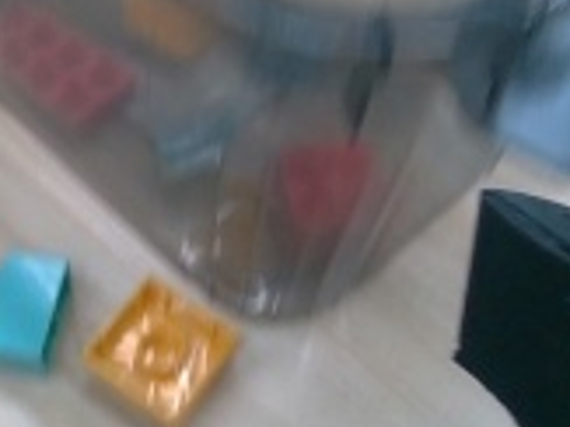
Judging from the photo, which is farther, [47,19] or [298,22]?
[47,19]

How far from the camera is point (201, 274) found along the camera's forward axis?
21.8 cm

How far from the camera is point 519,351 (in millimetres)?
94

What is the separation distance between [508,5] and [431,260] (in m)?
0.137

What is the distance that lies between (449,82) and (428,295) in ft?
0.406

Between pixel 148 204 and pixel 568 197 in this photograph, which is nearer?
pixel 148 204

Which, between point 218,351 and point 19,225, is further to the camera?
point 19,225

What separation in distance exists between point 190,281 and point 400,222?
6.3 centimetres

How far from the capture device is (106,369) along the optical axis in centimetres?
19.9

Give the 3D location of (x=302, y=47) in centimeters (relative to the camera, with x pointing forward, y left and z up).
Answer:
(11.4, -0.2, 2.4)

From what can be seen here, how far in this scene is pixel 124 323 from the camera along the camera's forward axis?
21.0cm

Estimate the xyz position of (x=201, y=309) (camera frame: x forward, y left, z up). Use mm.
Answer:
(229, 26, -29)

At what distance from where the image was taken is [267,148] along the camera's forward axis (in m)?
0.153

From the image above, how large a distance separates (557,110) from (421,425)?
0.362 feet

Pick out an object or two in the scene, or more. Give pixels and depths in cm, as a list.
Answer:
- orange brick (166, 351): 21.0 cm
- container (361, 43): 11.5 cm

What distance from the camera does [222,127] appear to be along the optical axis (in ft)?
0.516

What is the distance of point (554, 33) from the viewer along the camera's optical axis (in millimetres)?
133

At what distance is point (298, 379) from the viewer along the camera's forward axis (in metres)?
0.221
